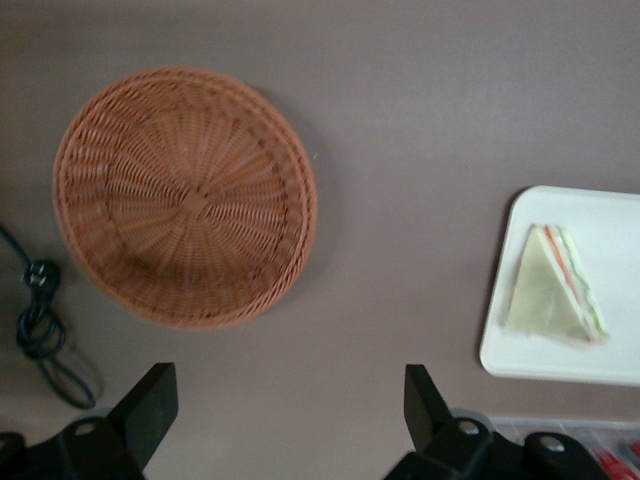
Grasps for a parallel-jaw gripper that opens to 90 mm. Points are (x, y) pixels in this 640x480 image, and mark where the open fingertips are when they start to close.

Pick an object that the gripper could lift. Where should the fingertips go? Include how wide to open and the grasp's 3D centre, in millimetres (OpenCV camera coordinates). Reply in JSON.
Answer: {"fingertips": [[553, 338], [613, 312]], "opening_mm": 73, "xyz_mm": [304, 93, 449]}

